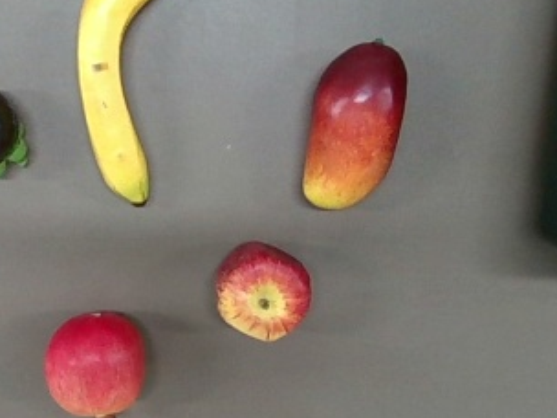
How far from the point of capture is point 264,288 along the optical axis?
0.51 metres

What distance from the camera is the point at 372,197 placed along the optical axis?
56.7cm

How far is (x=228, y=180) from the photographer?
21.68 inches

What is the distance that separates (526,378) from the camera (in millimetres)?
613

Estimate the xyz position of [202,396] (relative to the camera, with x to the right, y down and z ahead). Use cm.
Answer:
(-6.4, 15.5, 58.5)

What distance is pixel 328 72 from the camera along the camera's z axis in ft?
1.68

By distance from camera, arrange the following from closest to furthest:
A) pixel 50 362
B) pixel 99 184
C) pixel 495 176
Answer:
pixel 50 362
pixel 99 184
pixel 495 176

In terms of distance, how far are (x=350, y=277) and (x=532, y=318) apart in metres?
0.15

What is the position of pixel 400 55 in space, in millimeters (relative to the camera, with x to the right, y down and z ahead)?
(88, -114, 547)

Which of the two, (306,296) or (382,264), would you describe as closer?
(306,296)

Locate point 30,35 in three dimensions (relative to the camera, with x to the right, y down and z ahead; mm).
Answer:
(-186, -130, 510)

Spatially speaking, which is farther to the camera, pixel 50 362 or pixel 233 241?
pixel 233 241

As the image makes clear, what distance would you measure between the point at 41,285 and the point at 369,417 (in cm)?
29.0

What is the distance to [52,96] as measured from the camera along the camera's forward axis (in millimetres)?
521

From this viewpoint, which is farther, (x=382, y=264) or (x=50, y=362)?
(x=382, y=264)

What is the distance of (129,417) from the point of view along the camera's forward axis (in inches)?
22.91

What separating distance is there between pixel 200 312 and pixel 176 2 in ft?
0.79

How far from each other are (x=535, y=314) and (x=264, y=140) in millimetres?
258

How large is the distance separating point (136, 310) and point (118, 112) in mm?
165

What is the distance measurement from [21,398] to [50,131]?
0.23m

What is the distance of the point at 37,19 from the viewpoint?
508 millimetres

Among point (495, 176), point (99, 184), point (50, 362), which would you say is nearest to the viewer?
point (50, 362)

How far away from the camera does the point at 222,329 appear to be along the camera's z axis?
575mm
